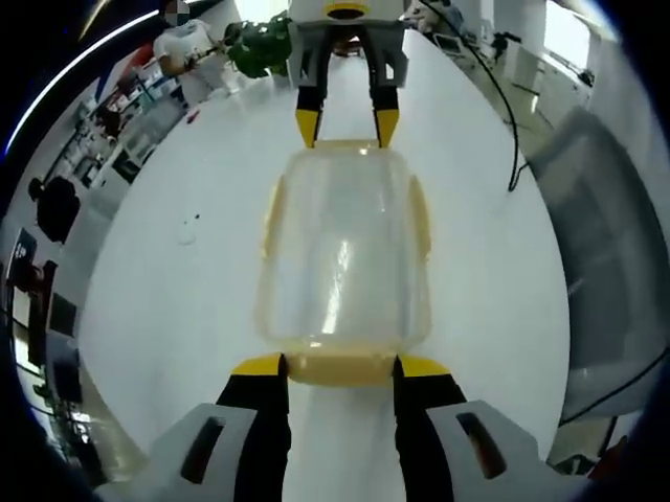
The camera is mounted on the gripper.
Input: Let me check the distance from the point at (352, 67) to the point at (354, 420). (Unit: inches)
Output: ~34.0 inches.
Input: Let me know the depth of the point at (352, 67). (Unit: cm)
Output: ~54.7 centimetres.
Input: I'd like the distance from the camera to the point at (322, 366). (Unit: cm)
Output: ~10.8 centimetres.
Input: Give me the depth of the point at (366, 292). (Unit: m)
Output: ~0.183 metres.
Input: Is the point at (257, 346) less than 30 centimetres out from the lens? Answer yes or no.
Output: Yes.
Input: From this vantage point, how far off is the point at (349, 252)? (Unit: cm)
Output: ~20.0 centimetres.
